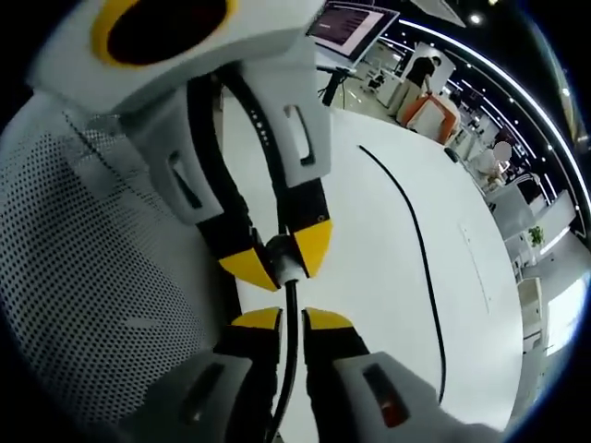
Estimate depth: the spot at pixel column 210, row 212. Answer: Maybe 3.1 inches.
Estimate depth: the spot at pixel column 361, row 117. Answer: Maybe 21.3 inches.
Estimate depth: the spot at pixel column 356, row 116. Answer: Maybe 21.0 inches.
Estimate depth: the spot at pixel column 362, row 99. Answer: Maybe 123.8 inches.
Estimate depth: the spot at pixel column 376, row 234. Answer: Maybe 11.6 inches.
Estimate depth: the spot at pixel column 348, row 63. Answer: Maybe 14.7 inches.
